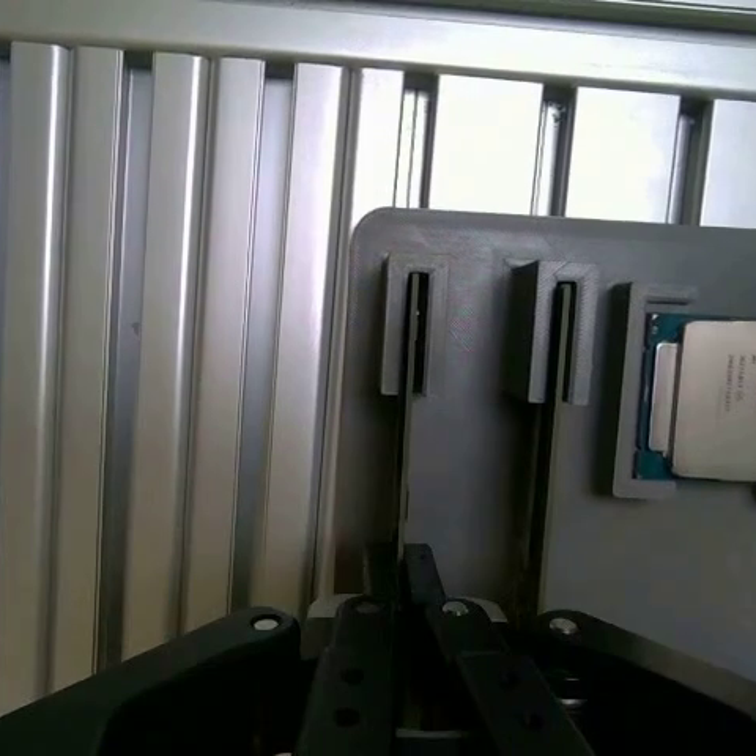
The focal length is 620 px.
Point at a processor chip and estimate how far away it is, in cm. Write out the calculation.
Location: (742, 392)
Edges: (737, 480), (744, 320)
Size in the image = √((744 − 737)² + (480 − 320)²) = 160 px
Physical size ≈ 4.2 cm
Distance from the camera = focal length × physical size ÷ size in the image = 620 × 4.2 ÷ 160 = 16.3 cm
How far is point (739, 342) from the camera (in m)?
0.159
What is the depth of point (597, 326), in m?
0.171
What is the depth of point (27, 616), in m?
0.186
